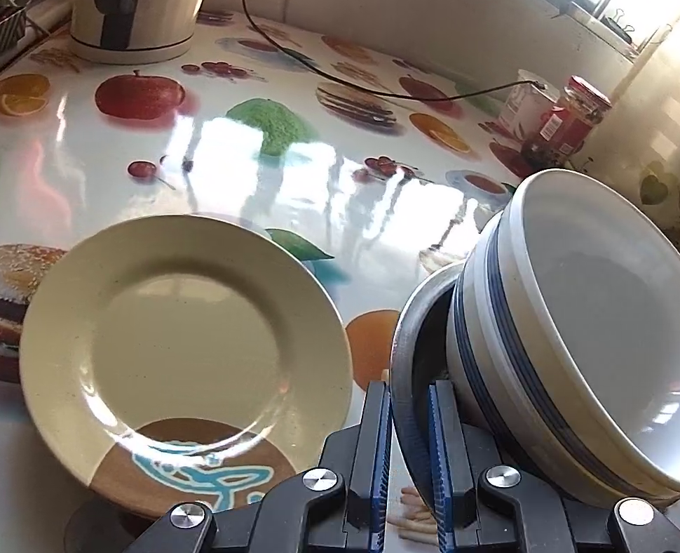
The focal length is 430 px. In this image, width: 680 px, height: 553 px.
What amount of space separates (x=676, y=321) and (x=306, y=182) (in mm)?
260

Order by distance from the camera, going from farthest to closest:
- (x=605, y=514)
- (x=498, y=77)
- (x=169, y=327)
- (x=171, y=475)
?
(x=498, y=77), (x=169, y=327), (x=171, y=475), (x=605, y=514)

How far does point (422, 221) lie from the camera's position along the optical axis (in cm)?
33.8

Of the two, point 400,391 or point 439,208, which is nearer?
point 400,391

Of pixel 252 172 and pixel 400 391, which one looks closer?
pixel 400 391

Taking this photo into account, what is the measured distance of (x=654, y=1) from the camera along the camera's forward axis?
49.7cm

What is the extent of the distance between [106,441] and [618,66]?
87.5 centimetres

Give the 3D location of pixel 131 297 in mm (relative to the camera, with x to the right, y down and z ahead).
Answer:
(-98, 9, 185)

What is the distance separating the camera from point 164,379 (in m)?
0.167

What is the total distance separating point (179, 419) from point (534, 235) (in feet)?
0.488

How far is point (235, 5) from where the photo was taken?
51.5cm

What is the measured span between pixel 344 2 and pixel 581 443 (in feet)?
2.079

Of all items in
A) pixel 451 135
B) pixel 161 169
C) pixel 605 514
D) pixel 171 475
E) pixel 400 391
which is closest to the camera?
pixel 605 514

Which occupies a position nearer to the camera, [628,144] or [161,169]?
[161,169]

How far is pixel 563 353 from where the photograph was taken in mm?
76

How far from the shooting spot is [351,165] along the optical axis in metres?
0.354

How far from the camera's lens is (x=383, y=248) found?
300 millimetres

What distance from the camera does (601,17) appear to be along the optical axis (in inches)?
21.37

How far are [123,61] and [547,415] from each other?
0.434 meters

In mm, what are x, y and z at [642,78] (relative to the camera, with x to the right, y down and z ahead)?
(474, -329, 515)

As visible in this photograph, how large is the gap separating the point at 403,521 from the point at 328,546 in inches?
5.44

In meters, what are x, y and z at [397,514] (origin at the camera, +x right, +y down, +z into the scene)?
(0.024, 0.113, 0.181)

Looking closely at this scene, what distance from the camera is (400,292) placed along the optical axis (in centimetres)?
27.7
